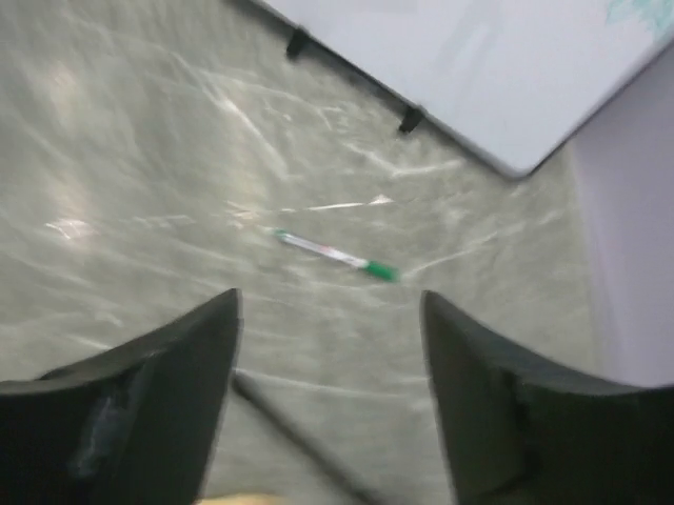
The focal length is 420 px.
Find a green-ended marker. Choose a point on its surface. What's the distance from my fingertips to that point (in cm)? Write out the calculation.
Where the fingertips would meet: at (329, 301), depth ≈ 14.9 cm
Green-ended marker: at (375, 268), depth ≈ 45.5 cm
Forward = object depth − fingertip depth = 45.5 − 14.9 = 30.6 cm
Right of the fingertips ≈ 3.9 cm
Down from the fingertips ≈ 0.2 cm
Straight-line distance = √(forward² + right² + down²) = √(30.6² + 3.9² + 0.2²) = 30.8 cm
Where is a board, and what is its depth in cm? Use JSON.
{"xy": [509, 74], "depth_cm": 43.1}
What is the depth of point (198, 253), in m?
0.399
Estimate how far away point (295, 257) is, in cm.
42.9
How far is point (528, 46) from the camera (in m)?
0.413
